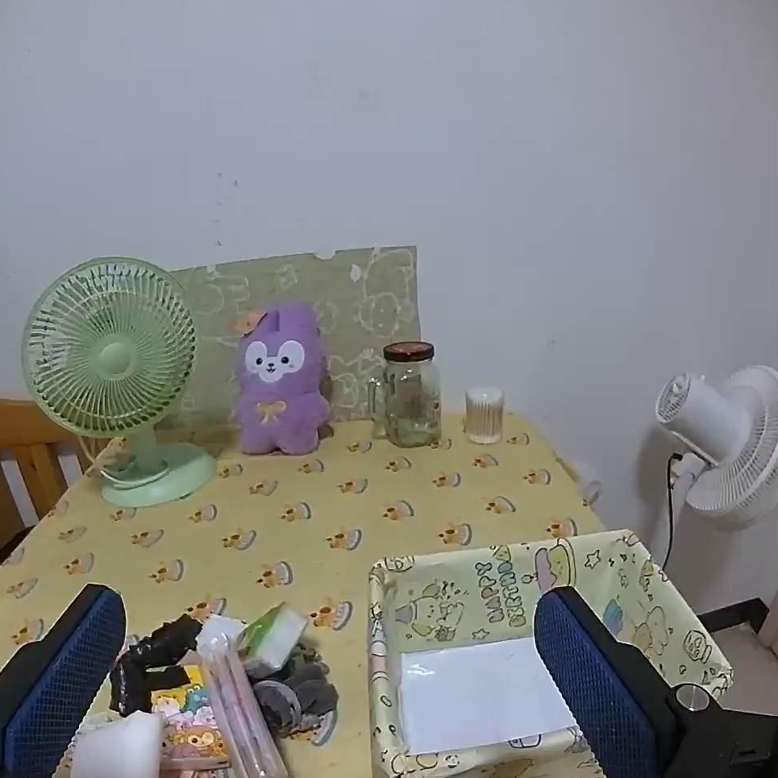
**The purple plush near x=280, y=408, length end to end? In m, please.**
Around 0.221 m, longest side.

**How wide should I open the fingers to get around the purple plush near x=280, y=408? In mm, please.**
121 mm

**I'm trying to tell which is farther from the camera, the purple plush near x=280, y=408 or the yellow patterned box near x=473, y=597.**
The purple plush.

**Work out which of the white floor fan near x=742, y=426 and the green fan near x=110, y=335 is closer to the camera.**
That would be the green fan.

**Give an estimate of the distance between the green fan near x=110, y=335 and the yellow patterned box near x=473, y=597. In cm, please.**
About 44.4 cm.

